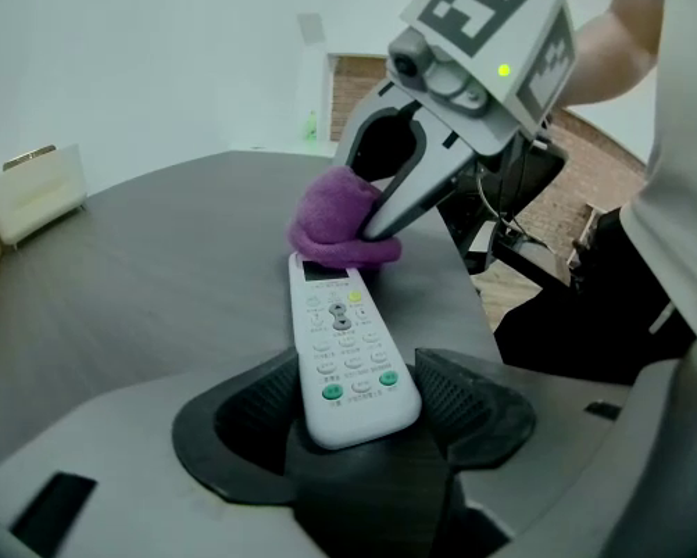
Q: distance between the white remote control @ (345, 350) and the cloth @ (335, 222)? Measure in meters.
0.077
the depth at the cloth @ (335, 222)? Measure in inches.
5.1
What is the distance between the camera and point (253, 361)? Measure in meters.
0.114
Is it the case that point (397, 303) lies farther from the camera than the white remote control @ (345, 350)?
Yes.
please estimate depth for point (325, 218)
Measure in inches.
5.0
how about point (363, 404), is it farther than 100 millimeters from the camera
No.
